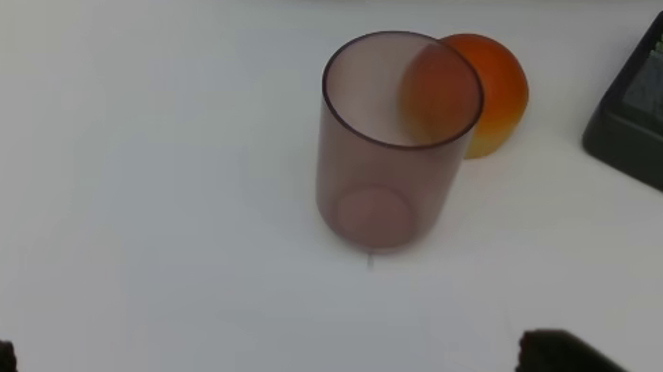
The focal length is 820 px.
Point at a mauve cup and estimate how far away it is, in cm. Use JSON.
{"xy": [402, 95], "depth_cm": 40.6}
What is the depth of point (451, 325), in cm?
40.4
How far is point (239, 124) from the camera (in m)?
0.477
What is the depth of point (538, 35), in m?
0.513
